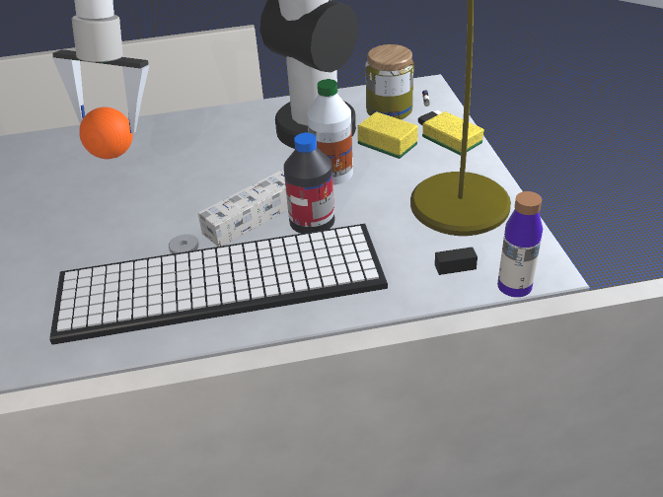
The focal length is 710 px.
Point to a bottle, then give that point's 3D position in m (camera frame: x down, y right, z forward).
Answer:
[521,246], at (-0.003, 0.230, 0.864)

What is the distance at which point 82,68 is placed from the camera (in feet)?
6.938

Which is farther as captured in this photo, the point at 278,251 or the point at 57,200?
the point at 57,200

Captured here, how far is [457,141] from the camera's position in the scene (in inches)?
45.84

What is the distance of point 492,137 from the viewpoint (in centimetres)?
250.9

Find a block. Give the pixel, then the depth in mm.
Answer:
(456,260), 946 mm

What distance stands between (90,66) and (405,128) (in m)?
1.308

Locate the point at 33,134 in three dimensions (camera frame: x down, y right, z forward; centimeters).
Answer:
(-20.9, -54.8, 129.9)

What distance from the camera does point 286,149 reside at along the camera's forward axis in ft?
3.993

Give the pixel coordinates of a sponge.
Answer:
[388,134]

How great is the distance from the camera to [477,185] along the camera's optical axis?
1078 mm

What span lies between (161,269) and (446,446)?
0.479 metres

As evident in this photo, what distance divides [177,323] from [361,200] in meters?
0.351

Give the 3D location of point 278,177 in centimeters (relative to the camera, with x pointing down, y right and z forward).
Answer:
(-10.9, -8.0, 108.3)

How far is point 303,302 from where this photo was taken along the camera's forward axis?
3.039 ft

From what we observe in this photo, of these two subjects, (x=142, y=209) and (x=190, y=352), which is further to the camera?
(x=142, y=209)

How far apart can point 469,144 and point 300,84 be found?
29.4 centimetres

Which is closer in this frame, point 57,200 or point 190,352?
point 190,352

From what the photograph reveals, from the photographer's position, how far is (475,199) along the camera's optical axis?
1.052m

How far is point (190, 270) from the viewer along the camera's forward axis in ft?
3.159
